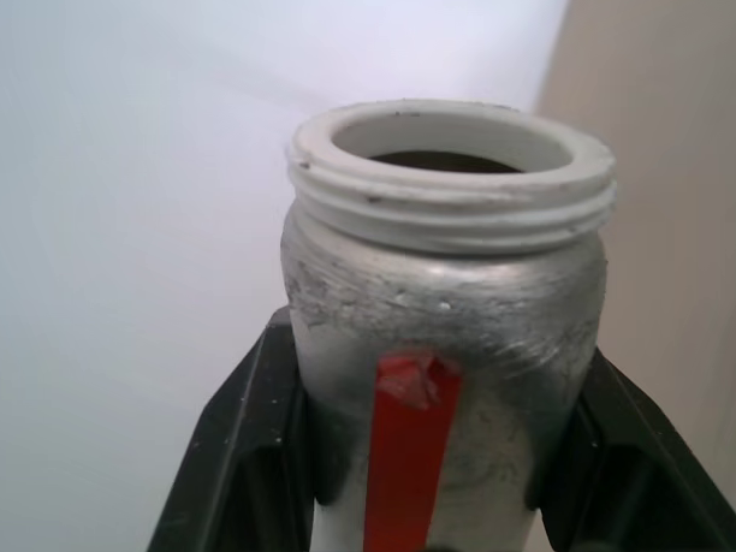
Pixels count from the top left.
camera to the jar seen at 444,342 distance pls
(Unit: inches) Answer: Around 2.1 inches.
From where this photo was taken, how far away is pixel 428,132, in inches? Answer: Around 2.7 inches.
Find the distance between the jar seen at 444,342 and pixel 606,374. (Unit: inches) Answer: Around 1.3 inches.
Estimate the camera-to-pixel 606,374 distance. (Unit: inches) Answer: Around 2.8 inches.
